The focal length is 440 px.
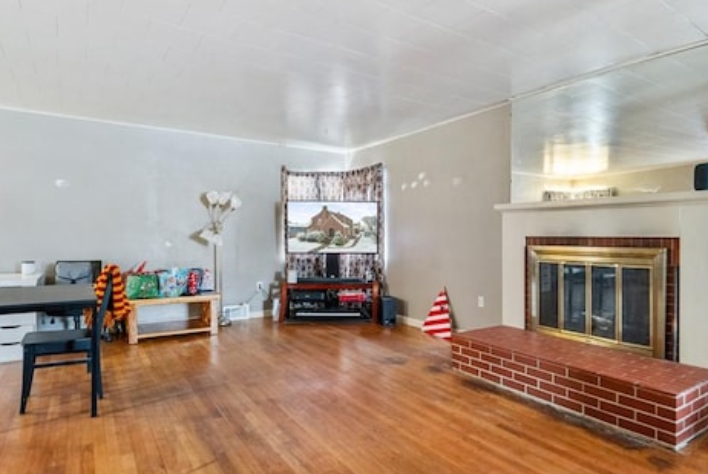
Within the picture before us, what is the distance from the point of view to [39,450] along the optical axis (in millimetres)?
2449

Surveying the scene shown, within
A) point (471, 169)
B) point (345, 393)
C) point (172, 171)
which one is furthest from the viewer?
point (172, 171)

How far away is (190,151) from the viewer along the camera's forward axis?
18.8ft

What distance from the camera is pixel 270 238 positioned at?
6.24 meters

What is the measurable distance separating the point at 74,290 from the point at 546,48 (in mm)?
3761

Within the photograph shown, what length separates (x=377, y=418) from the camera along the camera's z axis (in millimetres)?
2759

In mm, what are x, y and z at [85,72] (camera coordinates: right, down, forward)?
(-2136, -1308, 3649)

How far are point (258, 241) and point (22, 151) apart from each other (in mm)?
2722

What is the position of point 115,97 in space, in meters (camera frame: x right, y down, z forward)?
(-2.24, -1.32, 4.30)

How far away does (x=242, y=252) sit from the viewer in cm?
606

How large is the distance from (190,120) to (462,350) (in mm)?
3868

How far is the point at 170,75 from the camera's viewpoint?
367 centimetres

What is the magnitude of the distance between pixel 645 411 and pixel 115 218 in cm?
543

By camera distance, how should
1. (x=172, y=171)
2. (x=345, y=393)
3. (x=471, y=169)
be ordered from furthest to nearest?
(x=172, y=171)
(x=471, y=169)
(x=345, y=393)

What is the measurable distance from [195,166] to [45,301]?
3.24 meters

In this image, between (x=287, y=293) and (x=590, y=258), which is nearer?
(x=590, y=258)

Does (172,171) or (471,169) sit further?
(172,171)

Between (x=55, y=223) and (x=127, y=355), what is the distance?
1.82 metres

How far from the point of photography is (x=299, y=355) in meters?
4.22

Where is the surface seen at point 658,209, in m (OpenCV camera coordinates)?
(2.13, -0.19, 2.96)

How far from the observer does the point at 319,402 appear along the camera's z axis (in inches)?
119

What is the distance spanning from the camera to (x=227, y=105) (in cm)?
446
